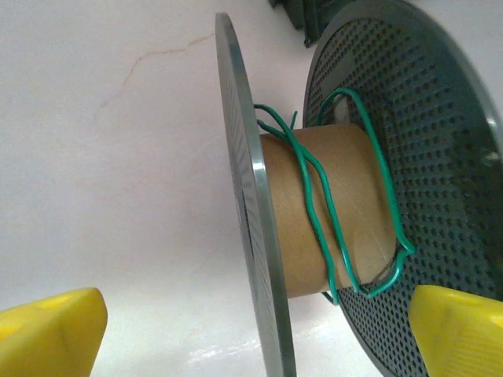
[request] From the camera's view, can you rule out the brown core located at <358, 196> being to the left of the grey disc located at <440, 158>?
[reply] no
[request] Which way should I push the grey disc located at <440, 158> to get it farther from the brown core located at <358, 196>: left or right, from the camera's view?
[reply] right
